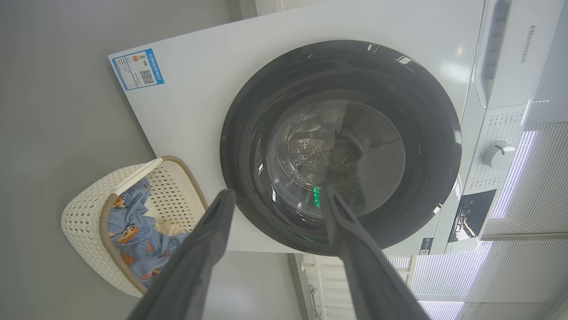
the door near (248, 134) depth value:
43.8 centimeters
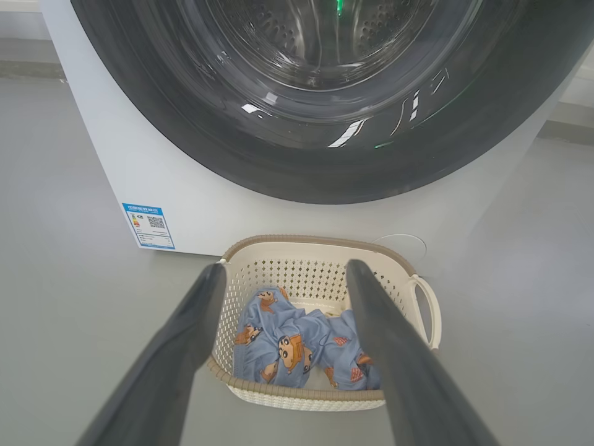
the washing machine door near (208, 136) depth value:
36.0 centimeters
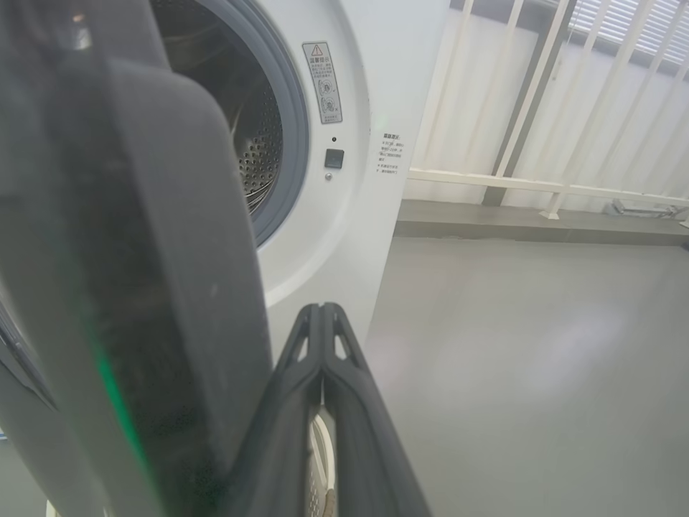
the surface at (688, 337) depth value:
106.4 centimeters
